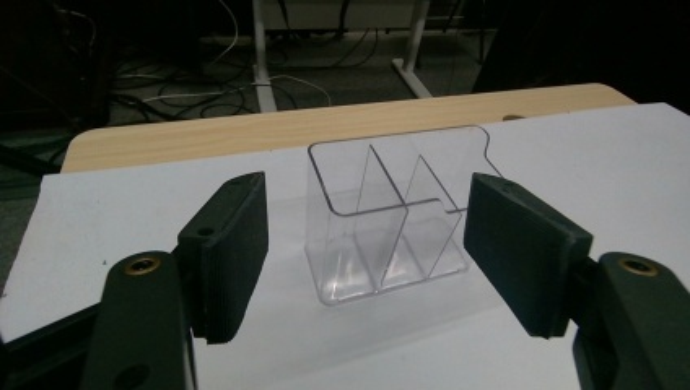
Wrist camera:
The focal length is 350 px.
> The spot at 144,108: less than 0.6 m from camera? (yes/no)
No.
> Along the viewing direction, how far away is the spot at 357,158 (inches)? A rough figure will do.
The spot at 357,158 sits about 9 in away.
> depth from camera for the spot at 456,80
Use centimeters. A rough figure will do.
Around 179 cm.
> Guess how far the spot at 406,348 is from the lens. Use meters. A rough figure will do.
It's roughly 0.24 m from the lens.
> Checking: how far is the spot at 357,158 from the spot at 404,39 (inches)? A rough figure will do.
That's roughly 82 in.
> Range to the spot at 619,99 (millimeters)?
About 560 mm.
